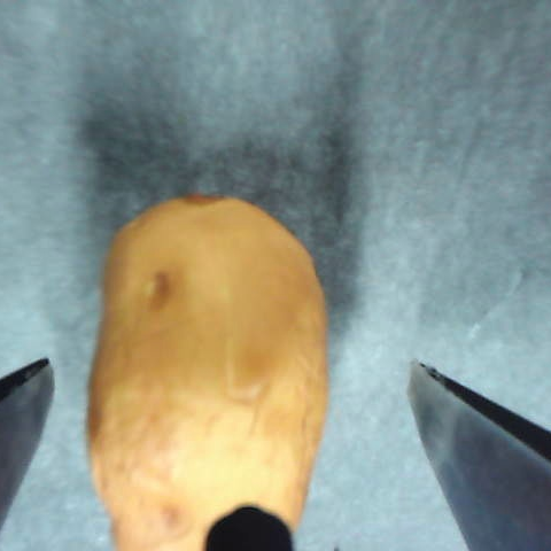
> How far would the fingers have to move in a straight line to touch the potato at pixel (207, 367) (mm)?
Approximately 35 millimeters.
